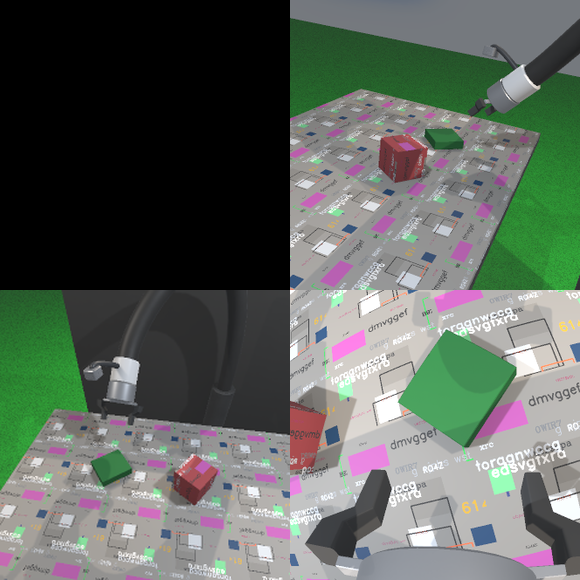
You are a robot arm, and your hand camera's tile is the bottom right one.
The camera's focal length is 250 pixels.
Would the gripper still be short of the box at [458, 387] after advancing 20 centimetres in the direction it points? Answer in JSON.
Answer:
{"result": false}
